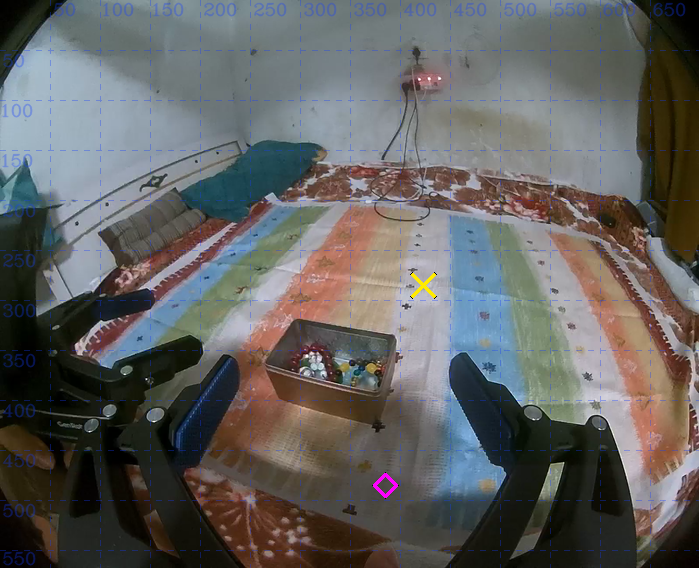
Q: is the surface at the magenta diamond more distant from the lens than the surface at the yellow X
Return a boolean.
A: False
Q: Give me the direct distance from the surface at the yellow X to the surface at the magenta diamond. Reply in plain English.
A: Between the surface at the yellow X and the surface at the magenta diamond, the distance is 36.4 centimeters.
